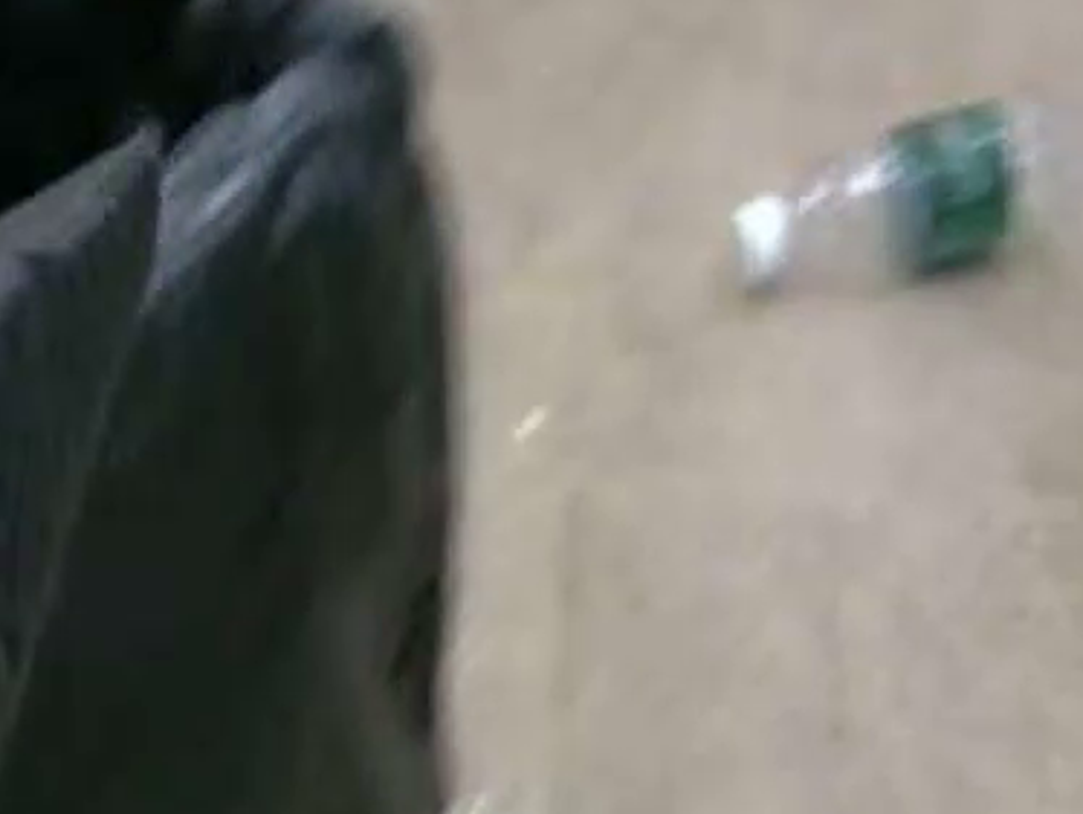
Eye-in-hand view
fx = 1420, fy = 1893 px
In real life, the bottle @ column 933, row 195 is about 17.0 cm long.
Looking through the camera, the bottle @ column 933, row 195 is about 75.4 cm away.
